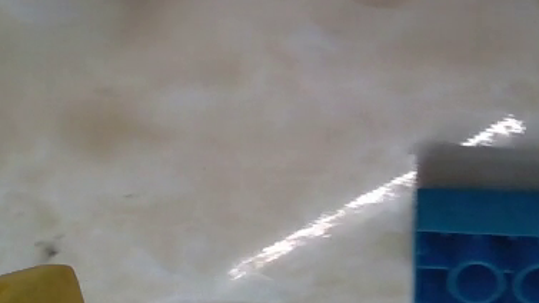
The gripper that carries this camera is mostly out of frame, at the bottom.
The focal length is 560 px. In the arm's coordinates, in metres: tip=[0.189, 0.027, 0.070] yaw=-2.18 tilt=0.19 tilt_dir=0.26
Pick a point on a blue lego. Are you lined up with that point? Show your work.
Blue lego: at (515, 263)
Where the gripper would land: (390, 135)
Error right in the picture: about 0.033 m
Error up in the picture: about -0.023 m
Picture right, in the arm's axes = (cos(yaw), sin(yaw)) = (cos(-2.18), sin(-2.18)) = (-0.572, -0.820)
Picture up, in the arm's axes = (-sin(yaw), cos(yaw)) = (0.820, -0.572)
Move = error right * picture right + error up * picture up = 0.033 * (-0.572, -0.820) + (-0.023) * (0.820, -0.572) = (-0.038, -0.014) m
New position = tip + move = (0.189, 0.027) + (-0.038, -0.014) = (0.151, 0.013) m
Length of the move = sqrt((-0.038)^2 + (-0.014)^2) = 0.040 m
Lined up (within 0.02 m)? 0.040 >= 0.02, so no
